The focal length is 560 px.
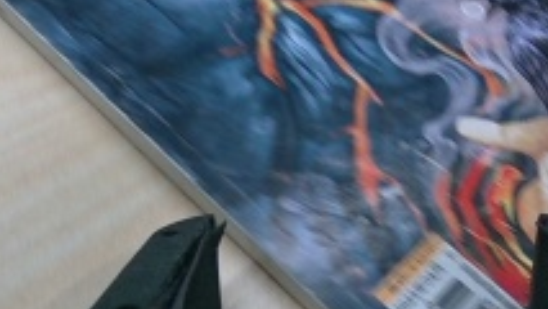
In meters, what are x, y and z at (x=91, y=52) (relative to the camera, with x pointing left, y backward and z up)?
(0.045, -0.148, 0.025)

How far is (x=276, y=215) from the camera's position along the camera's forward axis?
4.78 inches

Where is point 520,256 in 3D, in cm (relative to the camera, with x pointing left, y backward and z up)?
(-4.8, -10.3, -2.0)

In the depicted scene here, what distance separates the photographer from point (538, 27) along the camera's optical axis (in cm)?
15.7

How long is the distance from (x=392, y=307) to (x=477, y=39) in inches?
3.26

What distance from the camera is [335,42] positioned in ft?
0.469

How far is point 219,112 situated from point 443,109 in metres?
0.053

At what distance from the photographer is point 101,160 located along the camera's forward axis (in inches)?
5.16

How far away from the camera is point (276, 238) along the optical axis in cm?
11.8

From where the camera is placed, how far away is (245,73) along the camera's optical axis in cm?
14.3

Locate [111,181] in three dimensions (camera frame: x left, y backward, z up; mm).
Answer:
(35, -128, -6)

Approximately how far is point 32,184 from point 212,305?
61 millimetres

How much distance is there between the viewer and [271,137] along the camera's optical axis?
5.26 inches

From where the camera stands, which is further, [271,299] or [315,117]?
[315,117]

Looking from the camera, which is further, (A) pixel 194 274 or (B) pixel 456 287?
(B) pixel 456 287

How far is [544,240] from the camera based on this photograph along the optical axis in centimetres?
8.6

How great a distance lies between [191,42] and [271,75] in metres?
0.026

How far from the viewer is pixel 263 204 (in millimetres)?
123

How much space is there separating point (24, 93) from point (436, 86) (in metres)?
0.099

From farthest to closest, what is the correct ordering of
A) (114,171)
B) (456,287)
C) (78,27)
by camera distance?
1. (78,27)
2. (114,171)
3. (456,287)

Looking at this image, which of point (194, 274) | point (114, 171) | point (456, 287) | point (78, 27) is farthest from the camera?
point (78, 27)
